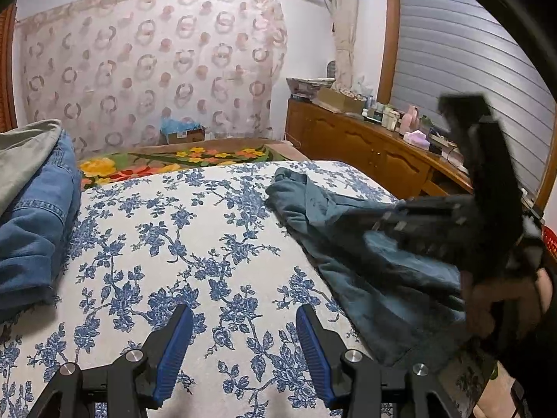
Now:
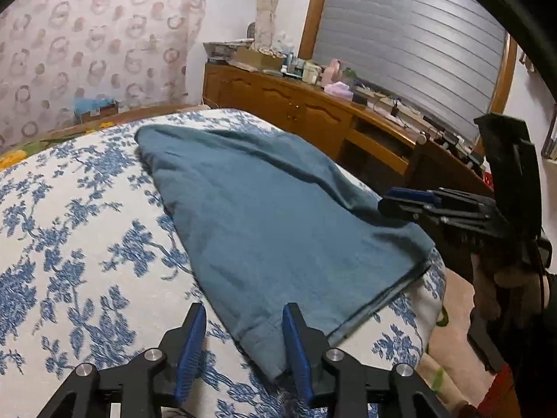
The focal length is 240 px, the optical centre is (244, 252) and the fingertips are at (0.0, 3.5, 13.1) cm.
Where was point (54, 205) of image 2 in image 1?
[201, 235]
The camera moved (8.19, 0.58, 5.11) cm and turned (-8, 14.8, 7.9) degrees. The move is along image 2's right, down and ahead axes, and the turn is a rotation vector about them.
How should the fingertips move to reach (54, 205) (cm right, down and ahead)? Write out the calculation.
Same point in image 1: (201, 235)
Lens distortion: too large to triangulate
Depth by eye ≈ 18.3 cm
Right of the camera ≈ -19.3 cm
Down from the camera ≈ -4.7 cm
From the fingertips = (right, down, depth) − fingertips = (-19.3, -4.7, 18.3) − (0.0, 3.5, 13.1) = (-19.3, -8.2, 5.2) cm
If I closed now, would that point be between the fingertips? no
